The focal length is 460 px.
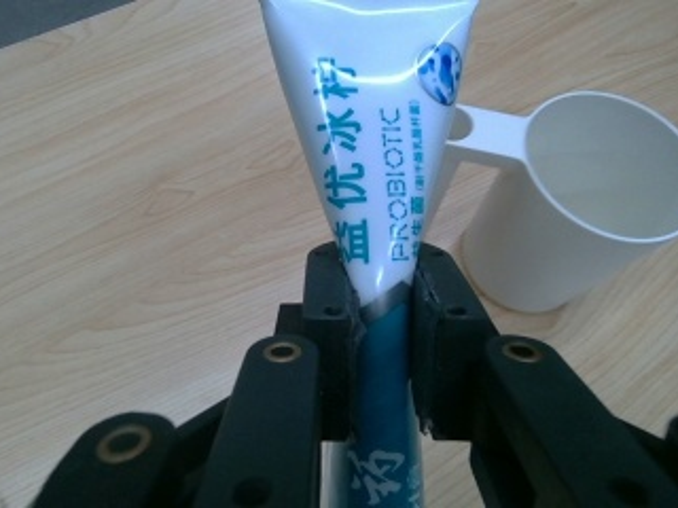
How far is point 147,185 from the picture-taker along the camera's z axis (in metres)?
0.288

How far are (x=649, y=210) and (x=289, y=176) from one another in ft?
0.645

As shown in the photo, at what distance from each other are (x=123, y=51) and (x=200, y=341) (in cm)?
23.2

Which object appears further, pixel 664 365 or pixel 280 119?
pixel 280 119

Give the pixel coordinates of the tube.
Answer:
(371,159)

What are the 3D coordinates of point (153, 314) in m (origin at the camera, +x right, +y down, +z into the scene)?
(-0.103, 0.033, 0.252)

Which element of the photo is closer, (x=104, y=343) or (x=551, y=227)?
(x=551, y=227)

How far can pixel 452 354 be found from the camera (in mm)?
79

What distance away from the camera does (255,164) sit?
0.978 ft

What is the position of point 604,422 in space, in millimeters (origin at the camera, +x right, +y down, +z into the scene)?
(33, 21, 58)

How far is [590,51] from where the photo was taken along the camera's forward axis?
0.358 meters

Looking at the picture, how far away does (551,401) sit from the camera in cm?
6.2

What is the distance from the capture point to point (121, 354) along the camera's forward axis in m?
0.241

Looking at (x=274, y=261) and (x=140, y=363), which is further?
(x=274, y=261)

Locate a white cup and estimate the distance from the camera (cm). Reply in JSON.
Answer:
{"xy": [581, 202], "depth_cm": 25.3}

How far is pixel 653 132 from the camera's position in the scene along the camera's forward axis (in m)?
0.206

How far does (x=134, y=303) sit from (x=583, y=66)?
14.11 inches

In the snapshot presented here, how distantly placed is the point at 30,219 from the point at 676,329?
0.386m

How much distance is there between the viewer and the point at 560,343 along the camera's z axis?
0.258m
